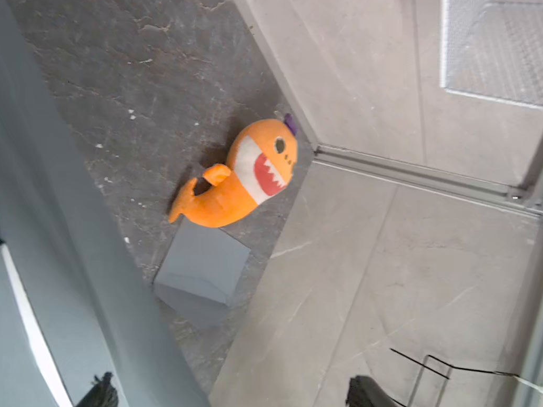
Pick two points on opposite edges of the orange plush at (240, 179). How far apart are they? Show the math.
Real size ≈ 19.7 cm
Edge pixels: (196, 222), (293, 131)
Size in pixels = √((293 − 196)² + (222 − 131)²) = 133 px
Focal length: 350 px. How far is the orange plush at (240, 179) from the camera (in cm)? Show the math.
Distance from the camera = focal length × real size / size in pixels = 350 × 19.7 / 133 = 51.8 cm
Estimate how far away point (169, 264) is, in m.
0.529
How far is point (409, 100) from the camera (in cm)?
57.4
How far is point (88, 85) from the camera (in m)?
0.363
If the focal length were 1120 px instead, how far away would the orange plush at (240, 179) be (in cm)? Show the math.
Distance from the camera = focal length × real size / size in pixels = 1120 × 19.7 / 133 = 165.9 cm
